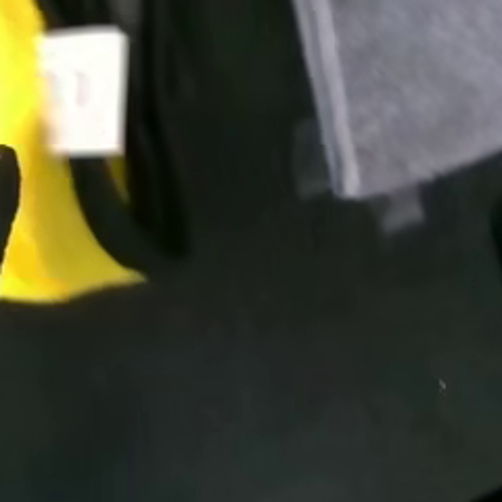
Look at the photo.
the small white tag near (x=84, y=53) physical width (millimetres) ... 15
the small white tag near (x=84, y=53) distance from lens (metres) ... 0.13
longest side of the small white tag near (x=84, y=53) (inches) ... 1
